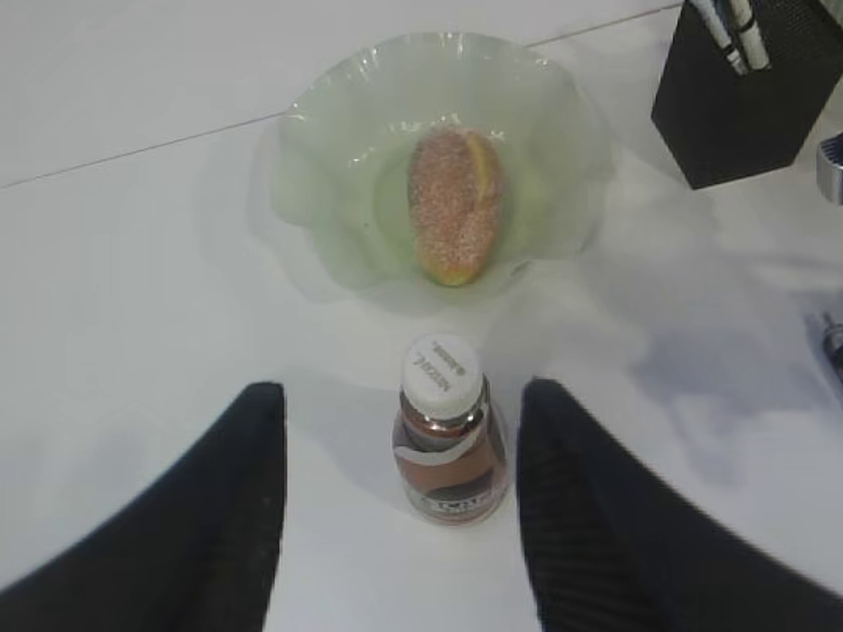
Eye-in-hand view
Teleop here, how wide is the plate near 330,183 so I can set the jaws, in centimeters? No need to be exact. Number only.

23

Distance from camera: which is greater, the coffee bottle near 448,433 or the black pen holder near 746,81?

black pen holder

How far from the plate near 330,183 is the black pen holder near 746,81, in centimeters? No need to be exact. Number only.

27

